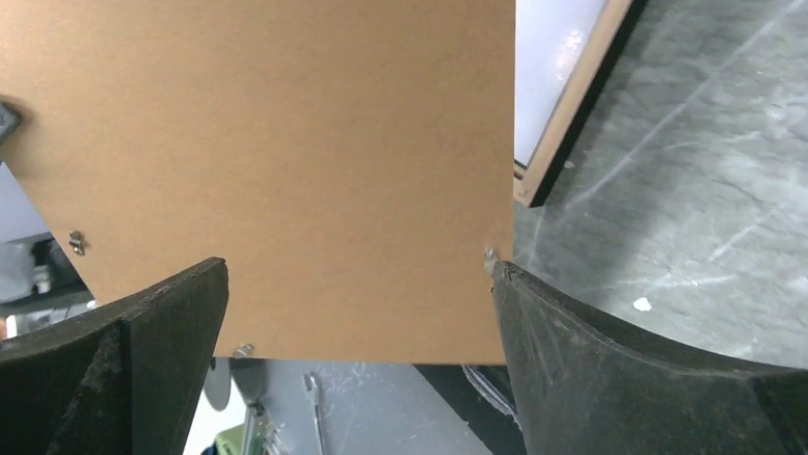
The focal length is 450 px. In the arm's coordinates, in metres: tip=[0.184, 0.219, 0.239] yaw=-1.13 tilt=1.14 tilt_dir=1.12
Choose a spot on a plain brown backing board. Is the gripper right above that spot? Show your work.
Plain brown backing board: at (265, 103)
Where the gripper would land: (659, 220)
Offset right in the image ≈ -0.096 m
Offset up in the image ≈ 0.065 m
Image right, in the arm's axes = (cos(yaw), sin(yaw)) = (cos(-1.13), sin(-1.13)) = (0.427, -0.904)
Image up, in the arm's axes = (-sin(yaw), cos(yaw)) = (0.904, 0.427)
Move = offset right * image right + offset up * image up = -0.096 * (0.427, -0.904) + 0.065 * (0.904, 0.427) = (0.018, 0.115) m
Target = tip + move = (0.184, 0.219) + (0.018, 0.115) = (0.202, 0.334) m
Length of the move = sqrt(0.018^2 + 0.115^2) = 0.116 m
Lined up (within 0.02 m)? 0.116 >= 0.02, so no
